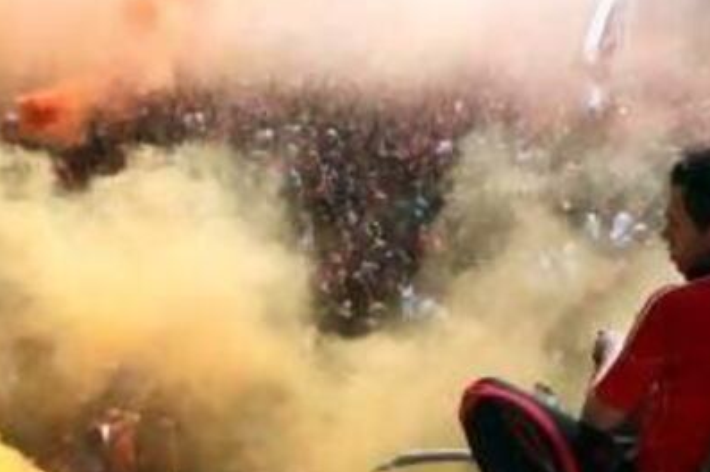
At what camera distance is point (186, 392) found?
7.80 m

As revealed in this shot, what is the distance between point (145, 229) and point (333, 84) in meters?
5.84

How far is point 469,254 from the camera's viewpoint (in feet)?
33.9

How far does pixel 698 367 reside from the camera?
10.7 feet

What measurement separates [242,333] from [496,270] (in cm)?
258

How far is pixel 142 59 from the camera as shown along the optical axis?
44.2ft

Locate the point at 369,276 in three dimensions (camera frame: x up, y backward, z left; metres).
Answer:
(-0.27, -9.45, -0.10)

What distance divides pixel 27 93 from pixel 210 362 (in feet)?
20.1

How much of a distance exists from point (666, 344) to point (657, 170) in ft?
31.0

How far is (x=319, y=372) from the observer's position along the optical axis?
806 centimetres

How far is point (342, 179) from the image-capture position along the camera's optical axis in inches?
446

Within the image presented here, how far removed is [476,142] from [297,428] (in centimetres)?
569

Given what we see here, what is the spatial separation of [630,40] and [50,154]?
7.10 metres

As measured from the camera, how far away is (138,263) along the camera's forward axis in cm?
821

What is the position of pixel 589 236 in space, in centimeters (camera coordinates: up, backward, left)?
(-1, -1070, -177)

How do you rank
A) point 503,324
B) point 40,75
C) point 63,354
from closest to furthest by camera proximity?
point 63,354, point 503,324, point 40,75

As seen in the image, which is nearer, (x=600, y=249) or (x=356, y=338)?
(x=356, y=338)

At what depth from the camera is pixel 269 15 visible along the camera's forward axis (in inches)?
567

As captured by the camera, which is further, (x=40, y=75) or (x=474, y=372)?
(x=40, y=75)

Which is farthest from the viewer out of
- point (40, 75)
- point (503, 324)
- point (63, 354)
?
point (40, 75)

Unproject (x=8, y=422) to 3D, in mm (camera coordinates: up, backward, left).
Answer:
(-1008, -7554, 1873)

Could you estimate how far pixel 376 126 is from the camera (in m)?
13.1
